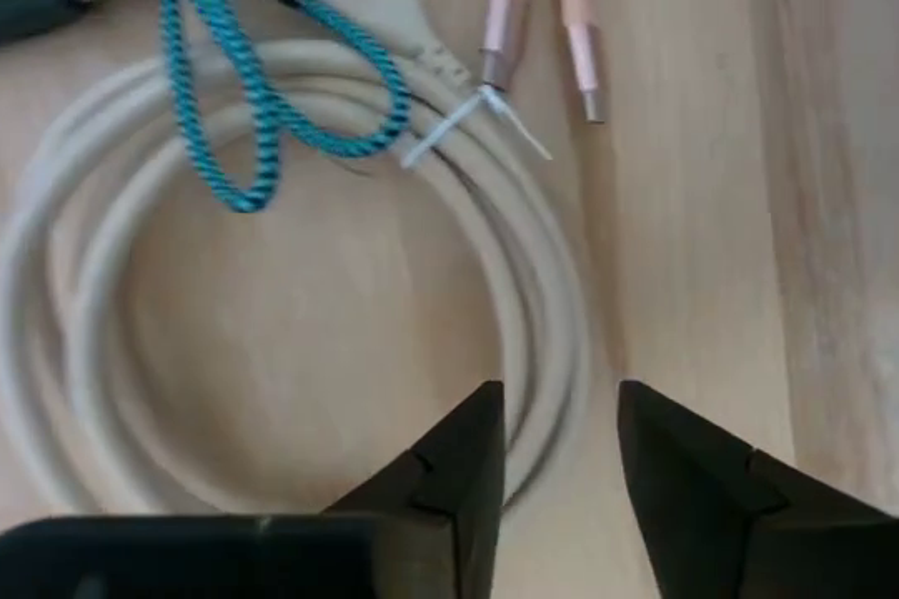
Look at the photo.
Aligning with the smooth beige coil @ <72, 316>. Lateral correction? Vertical correction?
10.8 cm left and 1.2 cm up
Camera distance of the smooth beige coil @ <72, 316>?
11.9 cm
